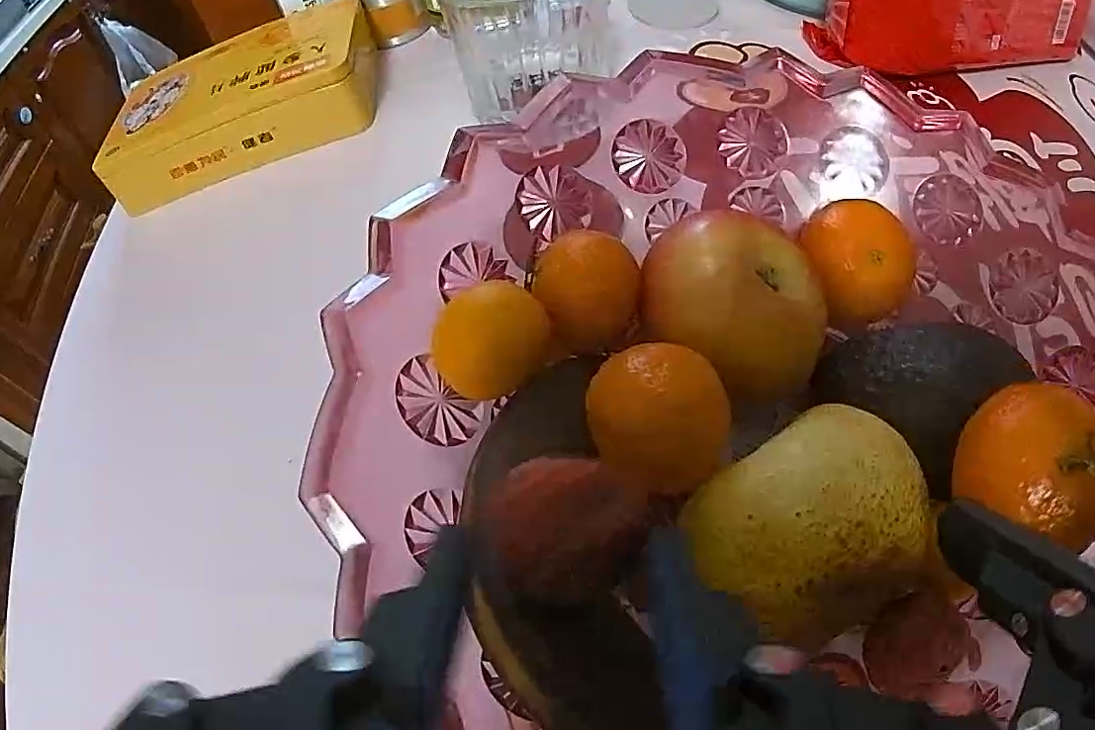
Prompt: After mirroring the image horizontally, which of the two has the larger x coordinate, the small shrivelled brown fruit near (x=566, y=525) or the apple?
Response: the small shrivelled brown fruit

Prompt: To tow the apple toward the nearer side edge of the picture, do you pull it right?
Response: yes

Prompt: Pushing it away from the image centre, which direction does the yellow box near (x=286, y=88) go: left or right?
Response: left

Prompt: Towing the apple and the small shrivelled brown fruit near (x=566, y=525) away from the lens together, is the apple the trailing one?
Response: no

